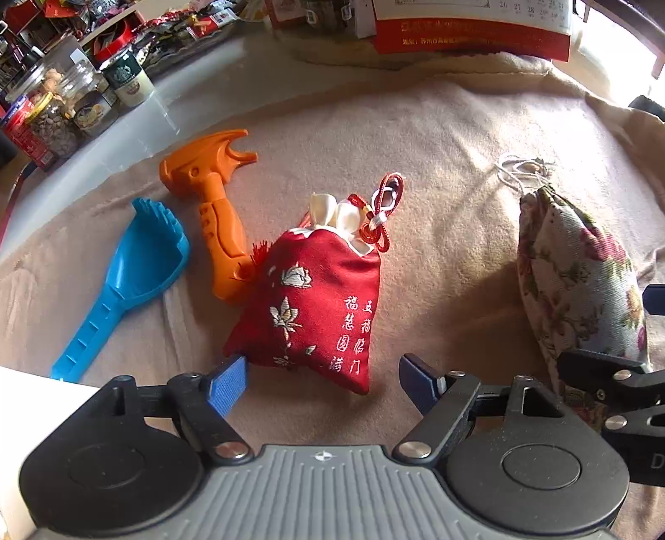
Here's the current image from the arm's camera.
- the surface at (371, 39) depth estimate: 257 mm
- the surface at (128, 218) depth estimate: 249 mm
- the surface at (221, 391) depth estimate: 96 mm
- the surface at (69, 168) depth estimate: 340 mm
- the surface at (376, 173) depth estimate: 222 mm
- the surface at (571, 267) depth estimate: 122 mm
